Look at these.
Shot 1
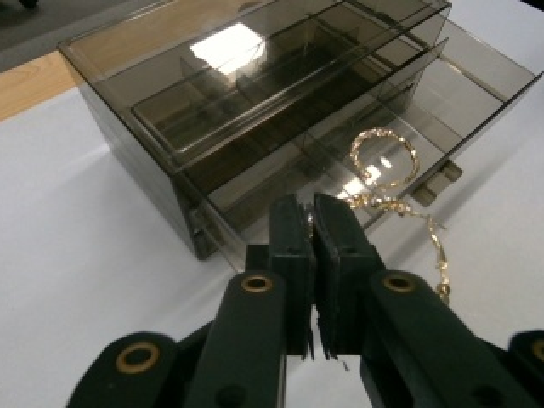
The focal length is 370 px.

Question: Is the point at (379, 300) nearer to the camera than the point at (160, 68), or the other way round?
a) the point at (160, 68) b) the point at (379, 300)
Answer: b

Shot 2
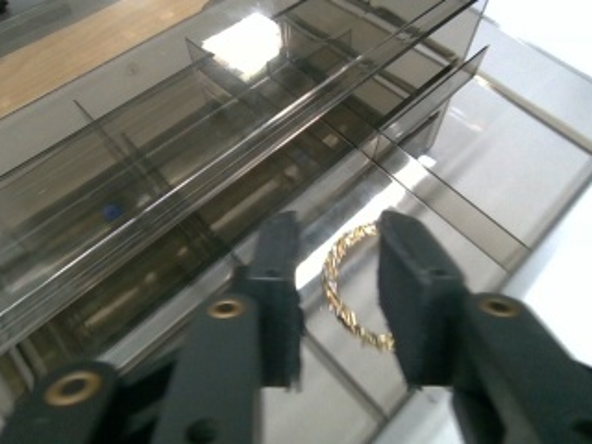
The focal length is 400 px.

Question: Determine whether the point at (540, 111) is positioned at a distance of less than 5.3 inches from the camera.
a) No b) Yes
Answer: a

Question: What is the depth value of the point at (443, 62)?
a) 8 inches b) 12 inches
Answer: a

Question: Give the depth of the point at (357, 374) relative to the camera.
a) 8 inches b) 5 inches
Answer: a

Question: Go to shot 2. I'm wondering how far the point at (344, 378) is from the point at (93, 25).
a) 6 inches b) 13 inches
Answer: b

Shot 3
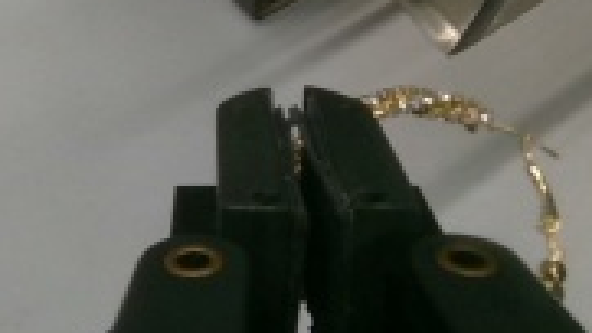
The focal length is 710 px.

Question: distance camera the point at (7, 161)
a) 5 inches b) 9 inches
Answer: b

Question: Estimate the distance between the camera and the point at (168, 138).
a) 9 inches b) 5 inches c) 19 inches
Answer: a

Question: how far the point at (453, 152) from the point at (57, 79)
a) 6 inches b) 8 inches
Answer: a

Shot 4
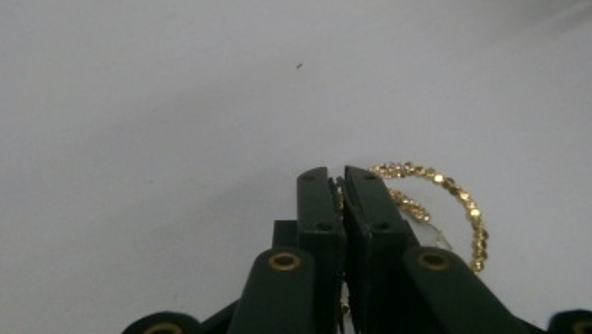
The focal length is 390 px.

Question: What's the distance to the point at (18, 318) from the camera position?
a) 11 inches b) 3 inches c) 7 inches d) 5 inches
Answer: d

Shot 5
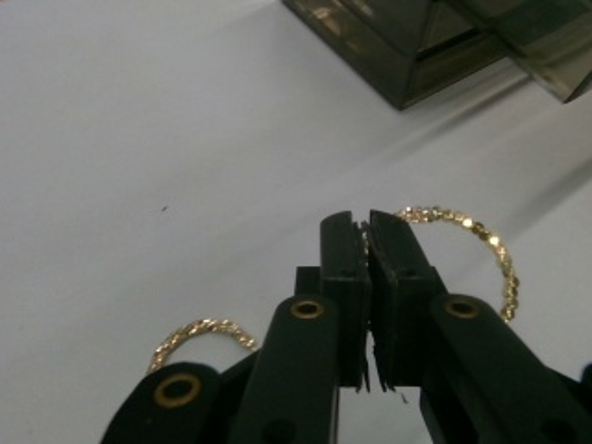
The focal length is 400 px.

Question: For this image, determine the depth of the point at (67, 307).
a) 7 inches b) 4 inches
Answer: a

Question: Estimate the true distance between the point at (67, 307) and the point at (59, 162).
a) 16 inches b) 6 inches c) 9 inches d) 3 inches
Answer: d

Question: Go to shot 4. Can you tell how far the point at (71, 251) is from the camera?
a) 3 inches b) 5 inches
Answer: b

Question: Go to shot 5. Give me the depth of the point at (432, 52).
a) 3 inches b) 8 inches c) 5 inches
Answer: b

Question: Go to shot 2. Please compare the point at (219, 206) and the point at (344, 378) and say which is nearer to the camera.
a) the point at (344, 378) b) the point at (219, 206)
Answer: a

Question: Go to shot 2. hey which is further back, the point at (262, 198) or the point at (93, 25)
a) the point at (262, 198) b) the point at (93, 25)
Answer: b

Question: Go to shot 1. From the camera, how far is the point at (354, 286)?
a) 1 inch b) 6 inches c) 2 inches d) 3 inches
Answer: d

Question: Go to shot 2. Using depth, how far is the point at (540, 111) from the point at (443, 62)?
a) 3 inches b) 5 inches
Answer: b

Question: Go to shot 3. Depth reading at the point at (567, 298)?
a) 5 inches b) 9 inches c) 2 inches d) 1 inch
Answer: b

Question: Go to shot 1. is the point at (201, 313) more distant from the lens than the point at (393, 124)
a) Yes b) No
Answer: b

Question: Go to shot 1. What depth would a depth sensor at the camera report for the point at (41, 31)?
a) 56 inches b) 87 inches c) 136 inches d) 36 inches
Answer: a

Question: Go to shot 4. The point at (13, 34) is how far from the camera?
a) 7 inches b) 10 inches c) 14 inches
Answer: a

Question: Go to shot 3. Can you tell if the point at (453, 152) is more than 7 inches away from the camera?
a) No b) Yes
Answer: b

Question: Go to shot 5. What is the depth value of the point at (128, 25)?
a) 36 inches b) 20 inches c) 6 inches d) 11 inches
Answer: d

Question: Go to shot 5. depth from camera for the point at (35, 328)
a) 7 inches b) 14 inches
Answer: a

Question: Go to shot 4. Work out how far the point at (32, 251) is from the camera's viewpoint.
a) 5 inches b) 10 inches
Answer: a

